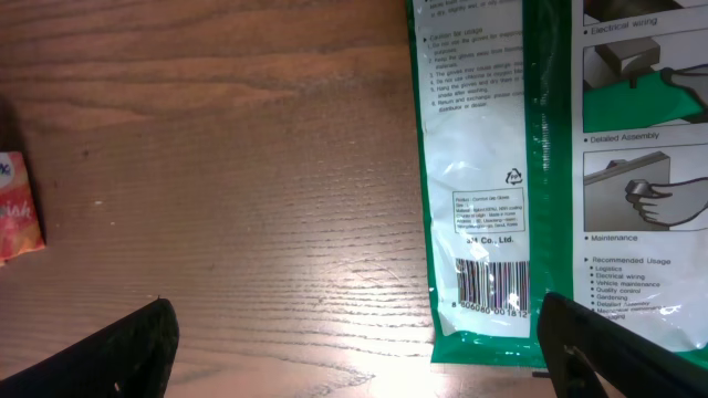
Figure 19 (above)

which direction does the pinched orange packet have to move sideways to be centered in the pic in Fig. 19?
right
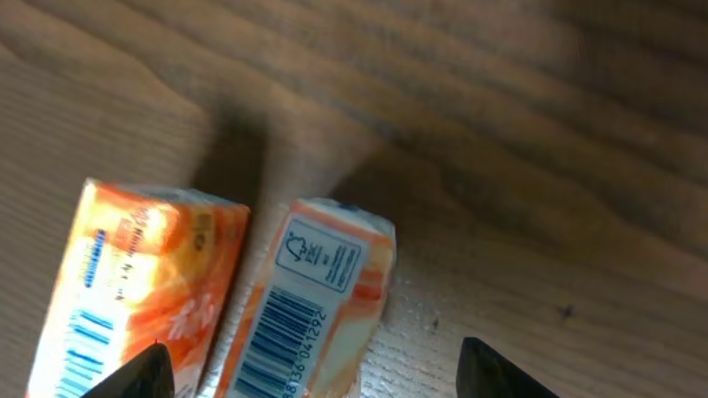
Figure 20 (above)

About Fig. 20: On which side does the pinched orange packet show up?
left
